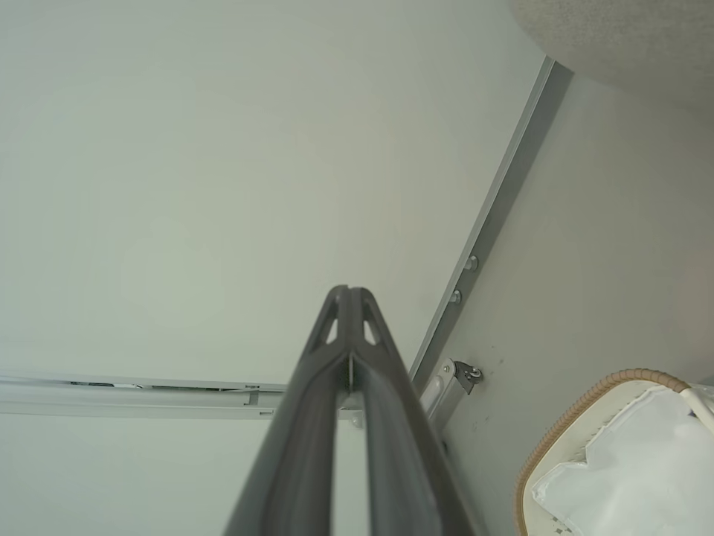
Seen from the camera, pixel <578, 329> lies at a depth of 0.598 m.
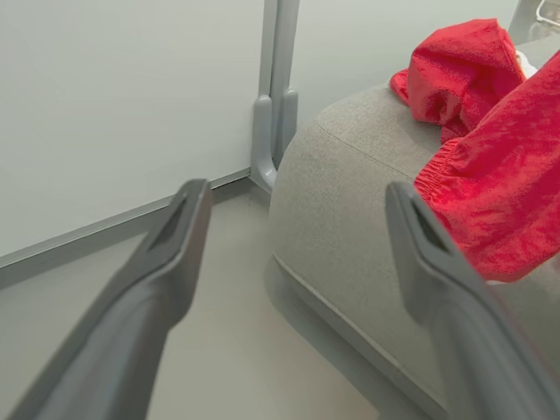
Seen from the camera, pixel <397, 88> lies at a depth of 0.563 m.
